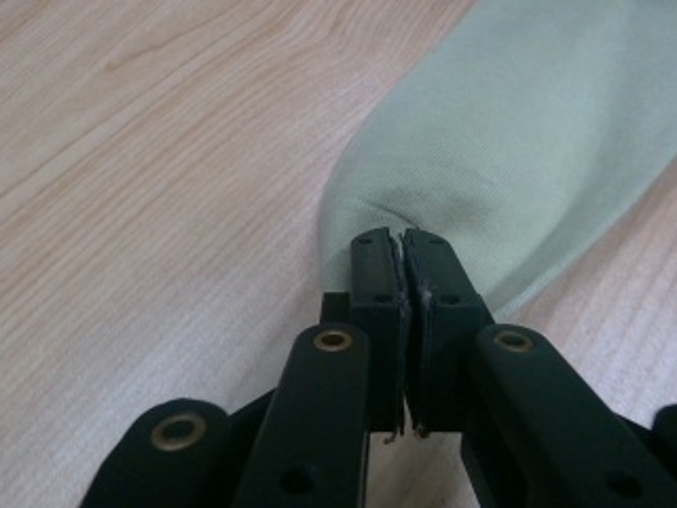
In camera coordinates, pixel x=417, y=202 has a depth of 0.103 m.
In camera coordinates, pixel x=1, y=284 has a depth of 0.120 m.
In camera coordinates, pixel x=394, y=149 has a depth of 0.109 m.
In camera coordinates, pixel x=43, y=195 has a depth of 0.129 m.
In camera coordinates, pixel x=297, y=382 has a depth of 0.062 m.
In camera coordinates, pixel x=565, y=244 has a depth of 0.111 m.
